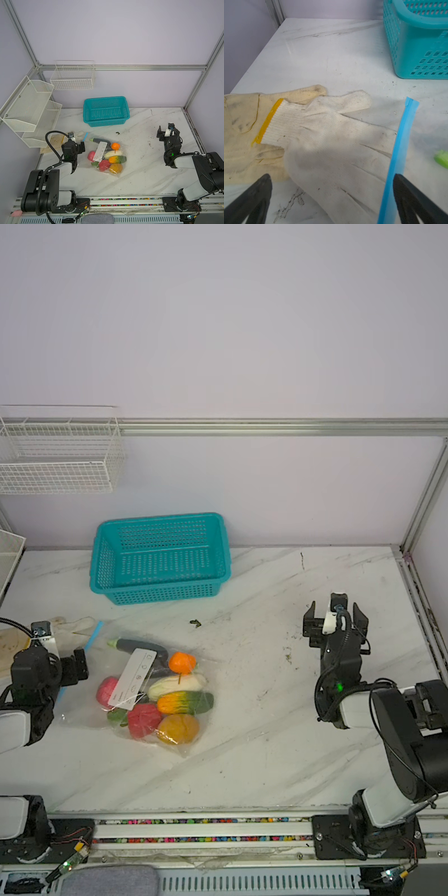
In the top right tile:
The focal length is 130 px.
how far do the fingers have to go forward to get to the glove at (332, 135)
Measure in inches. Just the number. 2.9
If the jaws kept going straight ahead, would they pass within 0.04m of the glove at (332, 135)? Yes.
